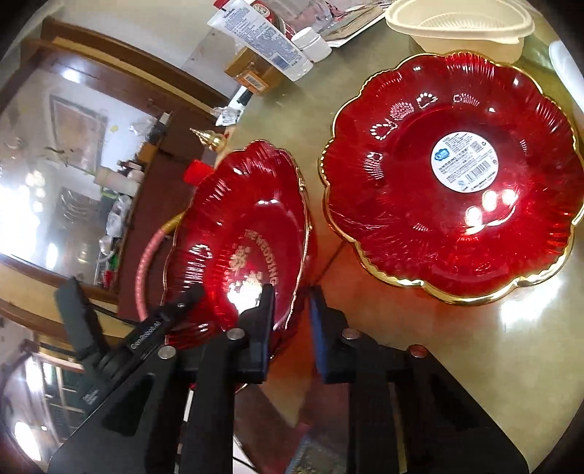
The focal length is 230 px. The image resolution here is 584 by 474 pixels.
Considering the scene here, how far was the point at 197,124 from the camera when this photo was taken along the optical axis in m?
1.22

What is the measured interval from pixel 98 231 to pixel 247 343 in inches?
48.93

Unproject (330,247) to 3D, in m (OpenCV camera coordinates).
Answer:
(0.034, 0.007, 0.183)

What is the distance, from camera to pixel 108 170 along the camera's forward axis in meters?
0.82

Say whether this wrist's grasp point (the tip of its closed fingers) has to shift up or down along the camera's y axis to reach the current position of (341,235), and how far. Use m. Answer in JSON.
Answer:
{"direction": "up", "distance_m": 0.038}

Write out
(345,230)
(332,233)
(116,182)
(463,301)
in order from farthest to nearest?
(116,182) → (332,233) → (345,230) → (463,301)

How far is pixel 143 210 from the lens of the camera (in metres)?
0.93

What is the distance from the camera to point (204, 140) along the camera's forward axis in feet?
1.36

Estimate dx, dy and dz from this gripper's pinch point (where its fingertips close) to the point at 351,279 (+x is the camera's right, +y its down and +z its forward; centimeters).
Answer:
(4.5, -0.6, 3.3)

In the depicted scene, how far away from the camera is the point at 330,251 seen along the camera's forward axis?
0.18 meters

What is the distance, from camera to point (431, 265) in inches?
3.25

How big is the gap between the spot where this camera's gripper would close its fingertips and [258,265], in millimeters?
62

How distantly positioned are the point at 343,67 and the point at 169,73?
60.36 inches

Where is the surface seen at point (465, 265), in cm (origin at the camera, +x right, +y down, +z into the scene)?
(7.4, 1.1, 7.3)

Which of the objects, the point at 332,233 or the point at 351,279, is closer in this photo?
the point at 351,279

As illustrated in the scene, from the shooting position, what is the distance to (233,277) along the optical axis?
7.93 inches

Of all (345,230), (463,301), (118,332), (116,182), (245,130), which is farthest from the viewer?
(116,182)

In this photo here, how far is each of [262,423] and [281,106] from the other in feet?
1.35

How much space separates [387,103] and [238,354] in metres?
0.17

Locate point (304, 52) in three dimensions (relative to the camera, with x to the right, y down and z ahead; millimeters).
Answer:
(22, -260, 234)

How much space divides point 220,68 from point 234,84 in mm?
195

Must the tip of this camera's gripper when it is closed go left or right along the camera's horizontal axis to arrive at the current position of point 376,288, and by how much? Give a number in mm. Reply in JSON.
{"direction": "right", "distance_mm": 59}

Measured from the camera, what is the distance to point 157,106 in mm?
1111

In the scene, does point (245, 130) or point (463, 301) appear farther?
point (245, 130)

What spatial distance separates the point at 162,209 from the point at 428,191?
114.2 centimetres

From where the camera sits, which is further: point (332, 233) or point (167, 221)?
point (167, 221)

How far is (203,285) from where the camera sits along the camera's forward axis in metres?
0.21
